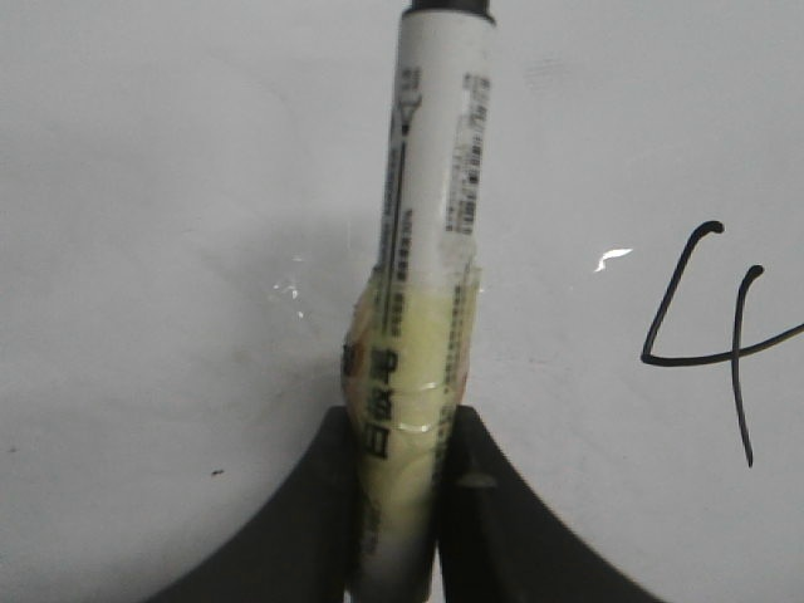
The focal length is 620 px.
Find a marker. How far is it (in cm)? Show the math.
Location: (406, 351)
Edge pixels: (363, 293), (473, 308)
Apparent size = √((473 - 363)² + (308 - 293)²) = 111 px
Real size ≈ 1.9 cm
Depth = focal length × real size / apparent size = 620 × 1.9 / 111 = 10.6 cm
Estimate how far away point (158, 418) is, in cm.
16.1
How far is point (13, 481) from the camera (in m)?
0.154
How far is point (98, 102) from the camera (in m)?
0.153
